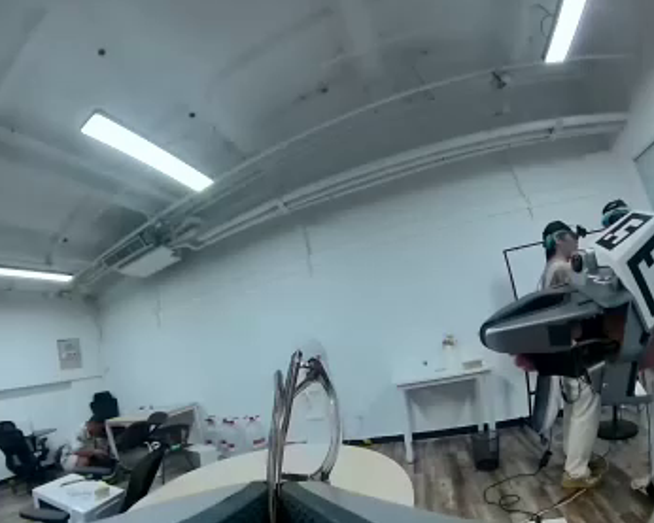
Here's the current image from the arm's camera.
Need the farther of the surface at x=499, y=369 and the surface at x=501, y=467 from the camera.
A: the surface at x=501, y=467
B: the surface at x=499, y=369
-> B
Find the distance between the surface at x=492, y=455 and the surface at x=34, y=391.
A: 585 cm
B: 1025 cm
C: 3150 cm
D: 1797 cm
-> A
What's the length of the vector from the surface at x=114, y=101 to the surface at x=501, y=467?
A: 294 cm
B: 439 cm
C: 132 cm
D: 197 cm
-> B
Estimate the camera's range to the surface at x=114, y=101.
A: 447 cm
B: 207 cm
-> B
